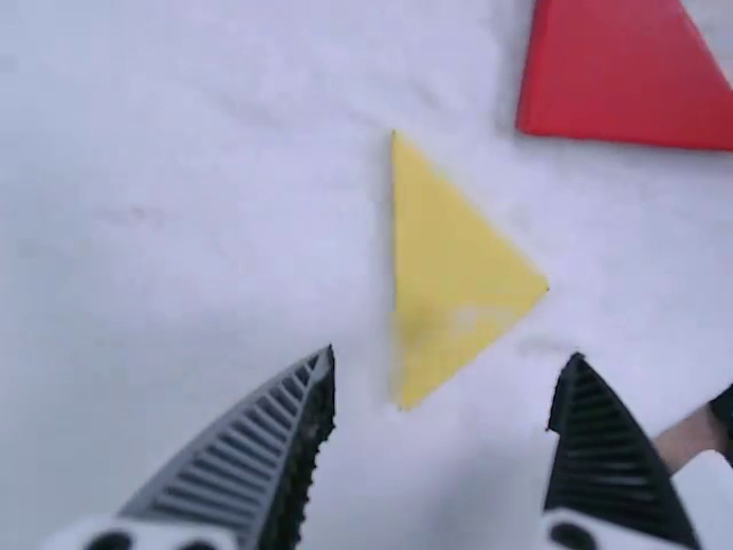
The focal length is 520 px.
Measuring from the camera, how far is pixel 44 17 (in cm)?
14.9

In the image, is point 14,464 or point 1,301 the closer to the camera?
point 1,301

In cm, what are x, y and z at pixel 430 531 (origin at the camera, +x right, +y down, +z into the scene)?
(2.6, 10.4, 21.2)

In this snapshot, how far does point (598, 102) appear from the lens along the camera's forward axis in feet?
0.46

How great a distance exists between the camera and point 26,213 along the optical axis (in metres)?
0.17

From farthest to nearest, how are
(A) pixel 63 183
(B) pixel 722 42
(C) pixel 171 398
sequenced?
(C) pixel 171 398 → (A) pixel 63 183 → (B) pixel 722 42

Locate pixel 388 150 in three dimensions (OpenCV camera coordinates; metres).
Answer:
(0.007, -0.038, 0.157)

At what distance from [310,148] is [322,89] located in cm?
1.7

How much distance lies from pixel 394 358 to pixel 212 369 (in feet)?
0.22

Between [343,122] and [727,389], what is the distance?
156mm

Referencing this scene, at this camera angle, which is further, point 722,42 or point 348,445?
point 348,445

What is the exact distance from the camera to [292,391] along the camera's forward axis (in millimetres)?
108

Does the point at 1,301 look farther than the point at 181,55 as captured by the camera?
Yes

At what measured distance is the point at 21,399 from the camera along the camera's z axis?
8.17 inches

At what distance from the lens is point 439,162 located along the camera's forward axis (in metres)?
0.16

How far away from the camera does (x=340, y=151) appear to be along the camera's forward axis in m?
0.16

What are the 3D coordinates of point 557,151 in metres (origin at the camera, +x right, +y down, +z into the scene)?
(0.056, -0.036, 0.153)

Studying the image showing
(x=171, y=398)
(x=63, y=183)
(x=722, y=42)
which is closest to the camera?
(x=722, y=42)

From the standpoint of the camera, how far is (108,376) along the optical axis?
0.20 m

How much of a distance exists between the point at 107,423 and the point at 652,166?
216 millimetres

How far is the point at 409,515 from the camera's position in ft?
0.69

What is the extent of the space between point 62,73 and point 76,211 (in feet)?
0.14

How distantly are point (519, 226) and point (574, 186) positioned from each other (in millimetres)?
20
